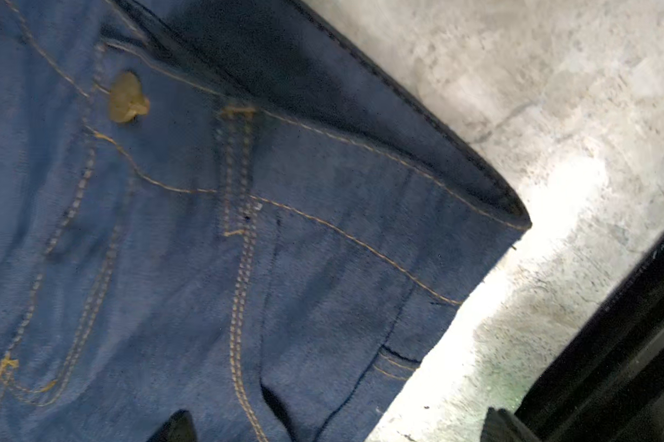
In order to be centred horizontally, the trousers near column 69, row 275 would have to be shifted to the right.
To line the brass button up with the gripper, the robot's other arm would have to move it in this image to the right.
The way the brass button must go, vertically in the frame, to land at the trousers near column 69, row 275 is down.
